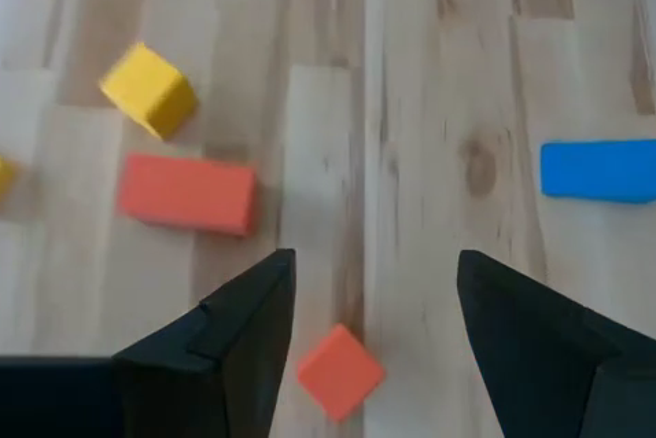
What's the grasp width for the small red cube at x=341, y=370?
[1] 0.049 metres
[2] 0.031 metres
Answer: [2] 0.031 metres
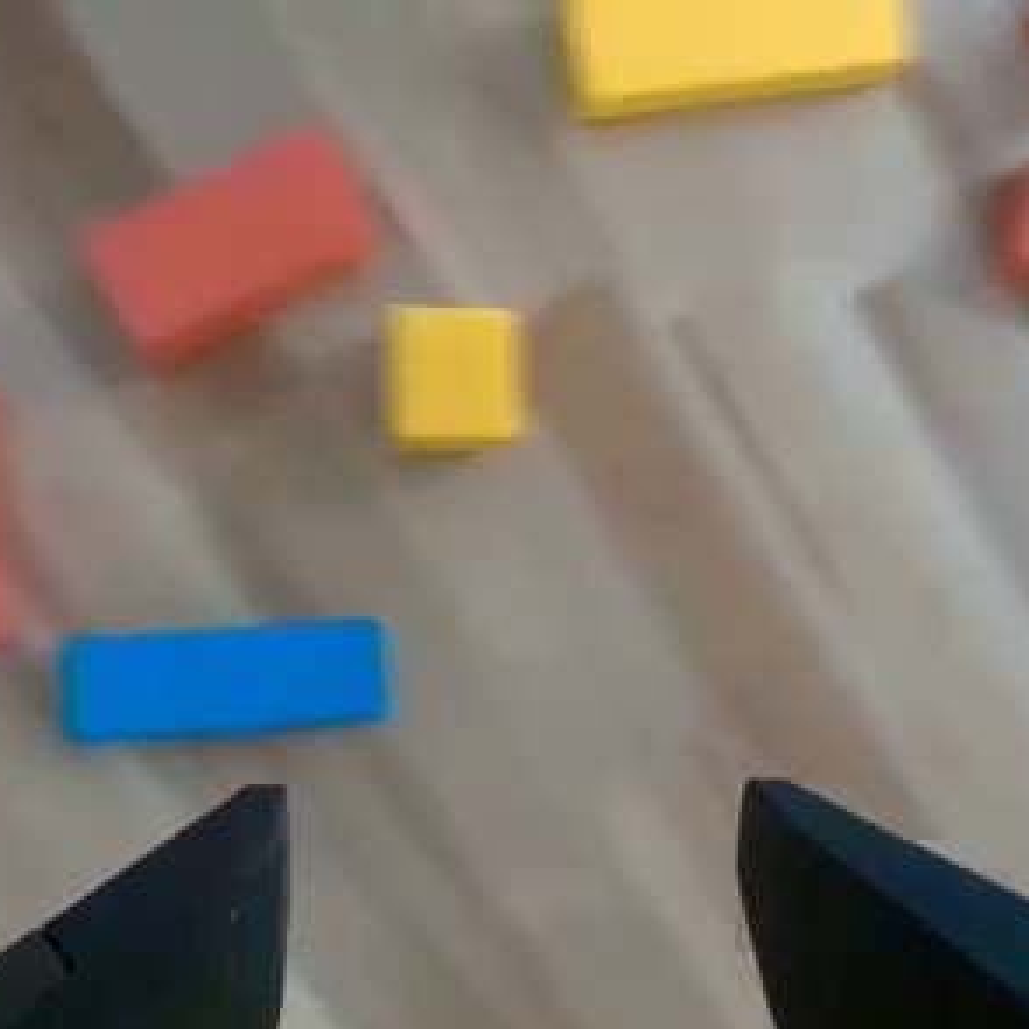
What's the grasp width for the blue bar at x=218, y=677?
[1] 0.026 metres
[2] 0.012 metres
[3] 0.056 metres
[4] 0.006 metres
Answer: [1] 0.026 metres
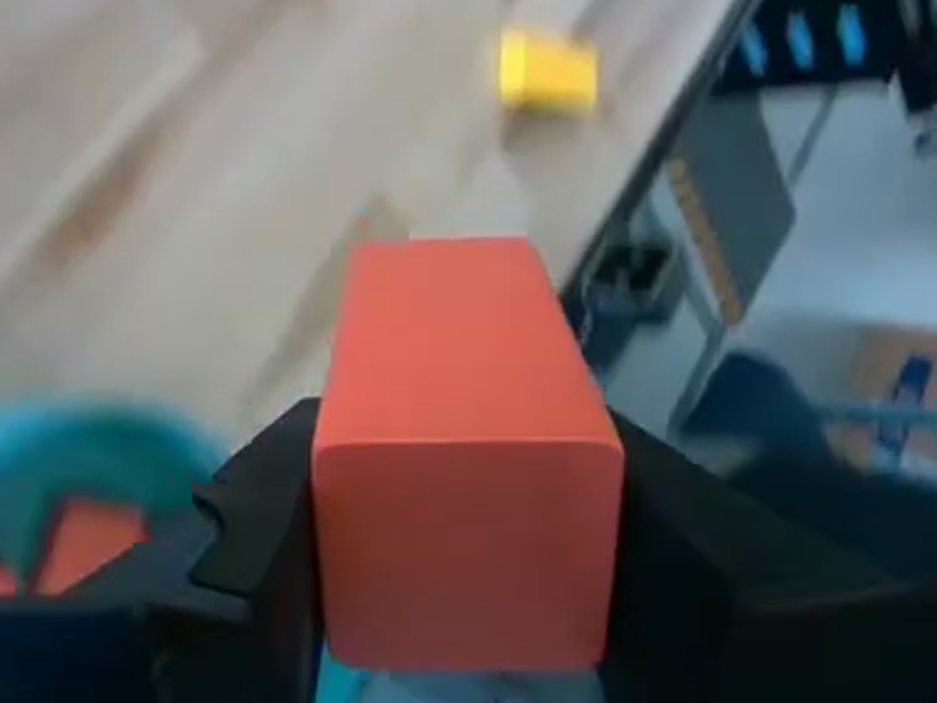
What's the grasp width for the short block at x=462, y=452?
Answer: 0.030 metres
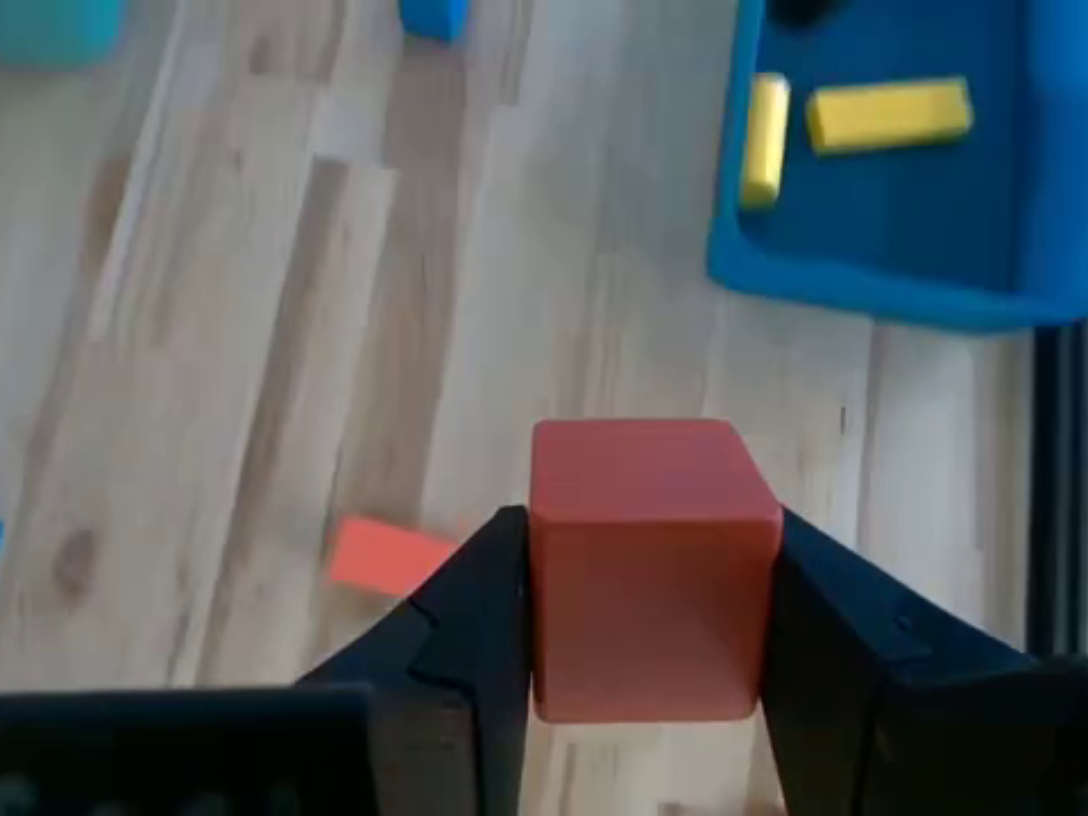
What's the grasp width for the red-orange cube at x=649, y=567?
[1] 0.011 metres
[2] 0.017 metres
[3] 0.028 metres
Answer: [3] 0.028 metres
